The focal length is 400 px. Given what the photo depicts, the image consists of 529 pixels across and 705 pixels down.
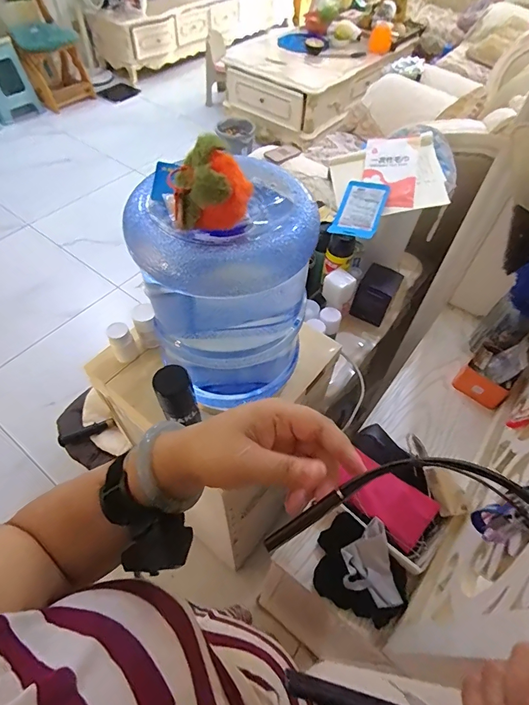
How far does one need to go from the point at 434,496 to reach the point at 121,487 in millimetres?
486

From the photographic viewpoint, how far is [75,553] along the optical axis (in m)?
0.335

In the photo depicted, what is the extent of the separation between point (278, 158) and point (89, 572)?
4.985 ft

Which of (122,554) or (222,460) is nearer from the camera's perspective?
(222,460)

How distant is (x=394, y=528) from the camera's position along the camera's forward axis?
59.4cm

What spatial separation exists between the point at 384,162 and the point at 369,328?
0.427 meters

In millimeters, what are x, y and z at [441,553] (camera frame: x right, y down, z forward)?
(259, 295, 581)

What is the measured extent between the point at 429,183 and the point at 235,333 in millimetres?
736

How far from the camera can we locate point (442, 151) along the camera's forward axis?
1.072 meters

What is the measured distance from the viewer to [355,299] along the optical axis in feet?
3.629

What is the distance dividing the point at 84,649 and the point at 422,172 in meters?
1.078

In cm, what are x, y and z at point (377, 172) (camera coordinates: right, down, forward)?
(28.4, -45.2, 99.0)

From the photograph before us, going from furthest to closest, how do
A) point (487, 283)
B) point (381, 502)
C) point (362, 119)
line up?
point (362, 119)
point (487, 283)
point (381, 502)

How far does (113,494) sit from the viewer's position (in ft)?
1.087

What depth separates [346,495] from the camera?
0.260 m

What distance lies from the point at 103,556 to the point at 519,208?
0.703 metres

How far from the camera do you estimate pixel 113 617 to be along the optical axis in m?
0.291

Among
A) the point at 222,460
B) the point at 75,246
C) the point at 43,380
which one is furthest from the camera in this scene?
the point at 75,246

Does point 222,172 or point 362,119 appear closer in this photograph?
point 222,172

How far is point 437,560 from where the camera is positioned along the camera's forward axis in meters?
0.577

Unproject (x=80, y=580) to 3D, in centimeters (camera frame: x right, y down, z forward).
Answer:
(-15.7, 19.5, 33.7)

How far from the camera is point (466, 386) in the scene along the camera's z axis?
79.3cm

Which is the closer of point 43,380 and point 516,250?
point 516,250
